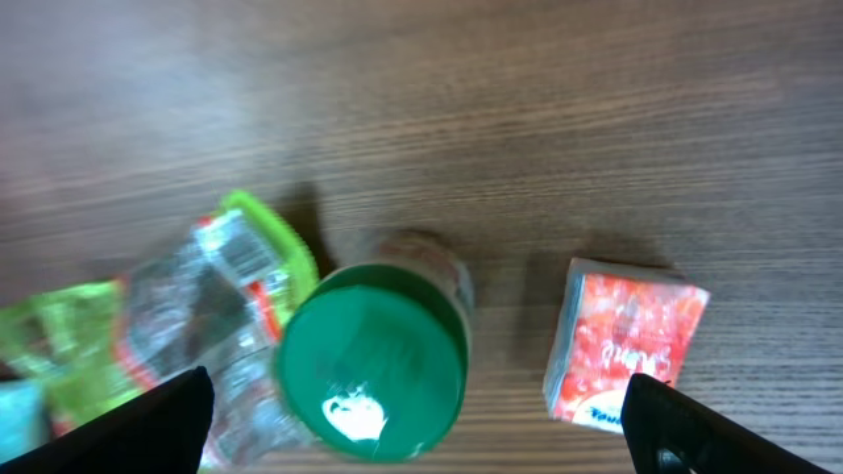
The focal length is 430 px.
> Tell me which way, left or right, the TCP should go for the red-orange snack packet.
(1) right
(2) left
1
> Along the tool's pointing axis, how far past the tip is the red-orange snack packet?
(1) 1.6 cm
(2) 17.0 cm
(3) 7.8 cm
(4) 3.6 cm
3
